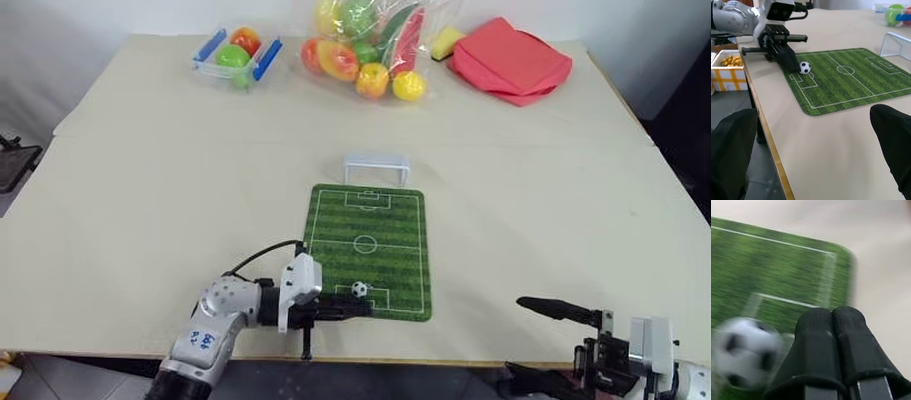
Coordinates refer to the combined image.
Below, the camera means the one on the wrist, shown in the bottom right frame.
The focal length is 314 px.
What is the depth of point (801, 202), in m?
0.230
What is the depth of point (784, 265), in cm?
16.2
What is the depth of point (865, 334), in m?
0.079
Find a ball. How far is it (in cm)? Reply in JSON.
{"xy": [743, 352], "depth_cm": 9.8}
